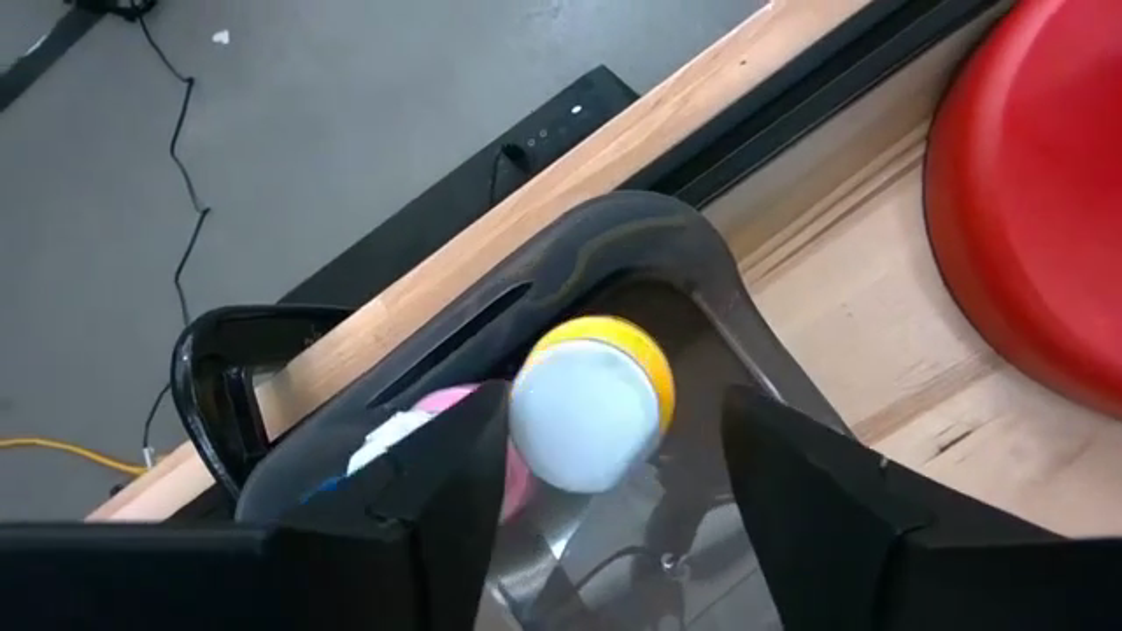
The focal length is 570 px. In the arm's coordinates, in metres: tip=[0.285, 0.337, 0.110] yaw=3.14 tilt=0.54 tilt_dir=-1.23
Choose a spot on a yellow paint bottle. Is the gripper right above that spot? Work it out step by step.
Yellow paint bottle: pixel (589, 402)
Spot straight below the gripper: (617, 419)
Gap right in the image ≈ -0.002 m
Gap up in the image ≈ 0.003 m
Image right, in the arm's axes = (cos(yaw), sin(yaw)) = (cos(3.14), sin(3.14)) = (-1.000, 0.002)
Image up, in the arm's axes = (-sin(yaw), cos(yaw)) = (-0.002, -1.000)
Move = gap right × image right + gap up × image up = -0.002 × (-1.000, 0.002) + 0.003 × (-0.002, -1.000) = (0.002, -0.003) m
Target = tip + move = (0.285, 0.337) + (0.002, -0.003) = (0.287, 0.334) m
Length of the move = √(0.002² + (-0.003)²) = 0.004 m
Lined up (within 0.02 m)? 0.004 < 0.02, so yes
